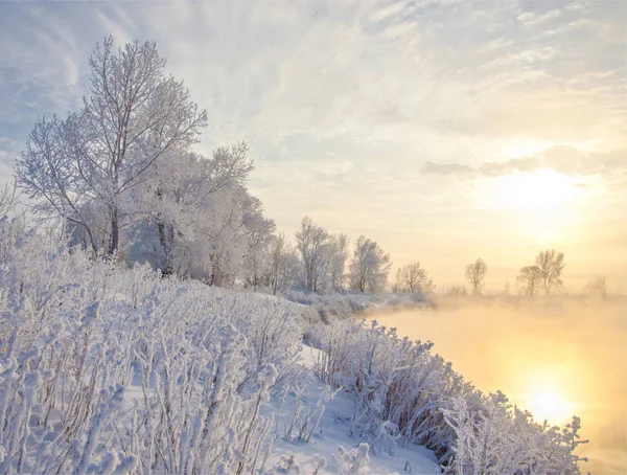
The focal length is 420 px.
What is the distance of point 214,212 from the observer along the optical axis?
20172 mm

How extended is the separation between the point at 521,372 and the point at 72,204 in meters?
13.6

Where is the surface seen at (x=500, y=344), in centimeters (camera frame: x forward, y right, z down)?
(1644, 731, 420)

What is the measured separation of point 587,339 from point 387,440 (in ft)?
60.5

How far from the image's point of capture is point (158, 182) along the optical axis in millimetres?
14781

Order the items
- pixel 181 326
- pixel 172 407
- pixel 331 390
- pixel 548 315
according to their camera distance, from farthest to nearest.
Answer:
1. pixel 548 315
2. pixel 331 390
3. pixel 181 326
4. pixel 172 407

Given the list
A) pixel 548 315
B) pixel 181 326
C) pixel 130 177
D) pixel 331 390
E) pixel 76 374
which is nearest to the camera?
pixel 76 374

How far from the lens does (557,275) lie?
54.1 metres

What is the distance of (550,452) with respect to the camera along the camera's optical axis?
137 inches

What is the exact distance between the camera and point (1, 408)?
167 centimetres

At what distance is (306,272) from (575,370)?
124ft

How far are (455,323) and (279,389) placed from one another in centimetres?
2163

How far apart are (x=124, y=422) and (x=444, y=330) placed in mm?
20507

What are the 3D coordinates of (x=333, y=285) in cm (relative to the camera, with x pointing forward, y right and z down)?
(5338, 259, 605)

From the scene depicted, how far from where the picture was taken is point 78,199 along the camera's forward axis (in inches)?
492

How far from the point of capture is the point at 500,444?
3.24 m

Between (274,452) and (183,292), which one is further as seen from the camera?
(183,292)

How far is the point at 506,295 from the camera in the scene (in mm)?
38156

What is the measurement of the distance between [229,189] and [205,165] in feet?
5.53

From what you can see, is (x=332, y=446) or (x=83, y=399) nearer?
(x=83, y=399)

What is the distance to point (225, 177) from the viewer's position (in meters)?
19.3

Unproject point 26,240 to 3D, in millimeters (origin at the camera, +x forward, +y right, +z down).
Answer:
(4547, -3112, 28)

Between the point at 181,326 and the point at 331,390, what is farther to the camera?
the point at 331,390
